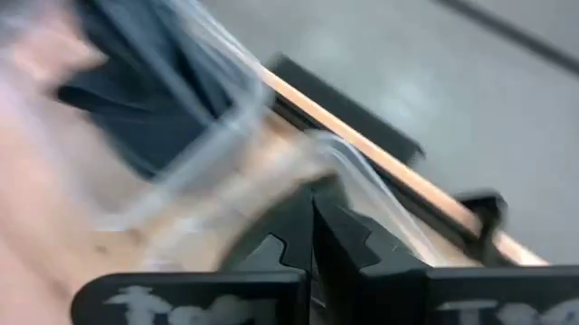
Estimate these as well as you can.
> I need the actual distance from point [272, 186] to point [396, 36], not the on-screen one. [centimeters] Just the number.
120.6
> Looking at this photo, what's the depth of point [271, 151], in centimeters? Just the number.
36.7
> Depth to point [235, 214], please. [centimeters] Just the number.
35.5
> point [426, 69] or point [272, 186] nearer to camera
point [272, 186]
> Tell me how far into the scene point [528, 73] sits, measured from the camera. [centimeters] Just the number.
121.6
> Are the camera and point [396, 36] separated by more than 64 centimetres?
yes
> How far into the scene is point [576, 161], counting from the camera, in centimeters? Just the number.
113.4
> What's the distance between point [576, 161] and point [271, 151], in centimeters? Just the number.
137.7
